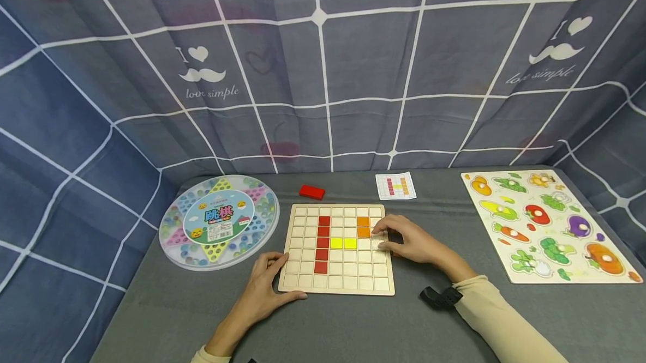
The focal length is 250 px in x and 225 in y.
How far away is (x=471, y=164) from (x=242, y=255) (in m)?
0.622

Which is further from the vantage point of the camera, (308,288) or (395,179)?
(395,179)

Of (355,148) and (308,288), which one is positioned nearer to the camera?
(308,288)

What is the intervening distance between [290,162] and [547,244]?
1.962ft

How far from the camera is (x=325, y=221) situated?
584 millimetres

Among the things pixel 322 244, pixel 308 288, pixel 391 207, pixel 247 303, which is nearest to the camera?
pixel 247 303

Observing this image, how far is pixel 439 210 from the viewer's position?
0.589 meters

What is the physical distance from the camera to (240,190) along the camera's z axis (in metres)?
0.654

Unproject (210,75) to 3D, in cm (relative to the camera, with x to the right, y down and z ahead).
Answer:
(-21.1, -22.2, 47.5)

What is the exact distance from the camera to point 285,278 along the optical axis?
501mm

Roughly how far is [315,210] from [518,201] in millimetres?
467

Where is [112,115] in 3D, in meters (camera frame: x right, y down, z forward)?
(-0.451, -0.158, 0.537)

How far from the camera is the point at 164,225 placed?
1.969 ft

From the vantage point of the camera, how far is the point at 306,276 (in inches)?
19.69

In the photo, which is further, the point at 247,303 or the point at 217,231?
the point at 217,231

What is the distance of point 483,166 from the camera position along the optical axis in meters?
0.672

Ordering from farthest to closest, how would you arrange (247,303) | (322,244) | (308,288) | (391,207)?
(391,207), (322,244), (308,288), (247,303)

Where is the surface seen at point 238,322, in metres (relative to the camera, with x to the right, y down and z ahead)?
(-0.135, 0.253, 0.401)

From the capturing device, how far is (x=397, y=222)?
494 millimetres

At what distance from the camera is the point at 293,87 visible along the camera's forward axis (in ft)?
1.575

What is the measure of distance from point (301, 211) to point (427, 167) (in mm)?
365

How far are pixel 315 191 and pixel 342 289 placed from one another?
26.5cm

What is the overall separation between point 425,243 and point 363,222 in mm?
157
